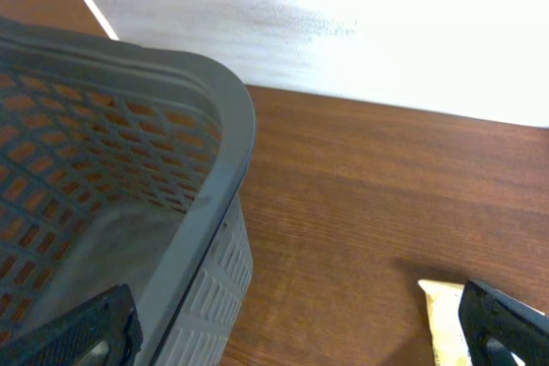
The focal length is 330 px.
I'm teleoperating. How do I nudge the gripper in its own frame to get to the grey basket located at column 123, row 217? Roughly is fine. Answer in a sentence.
Go 23 cm left, 16 cm down and 30 cm forward.
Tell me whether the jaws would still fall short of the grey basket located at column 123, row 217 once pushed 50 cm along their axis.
no
